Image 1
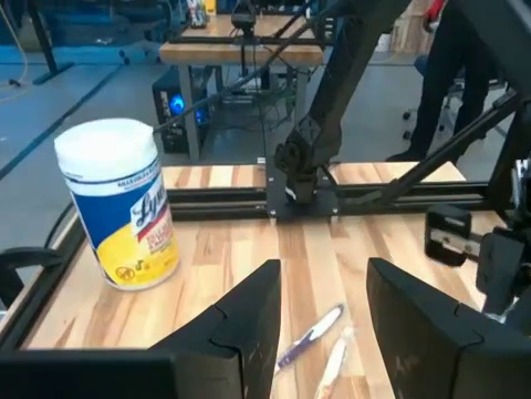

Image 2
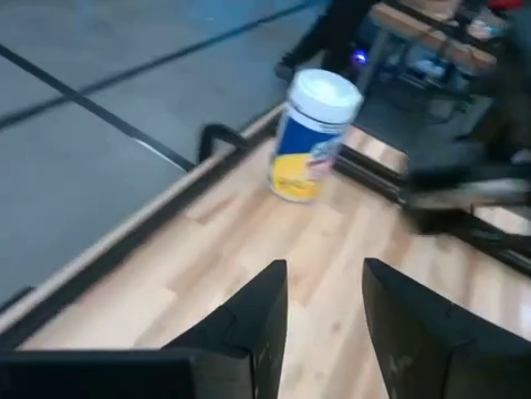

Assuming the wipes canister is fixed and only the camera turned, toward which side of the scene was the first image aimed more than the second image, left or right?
right
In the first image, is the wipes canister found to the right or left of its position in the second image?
left
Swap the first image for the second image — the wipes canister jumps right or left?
right
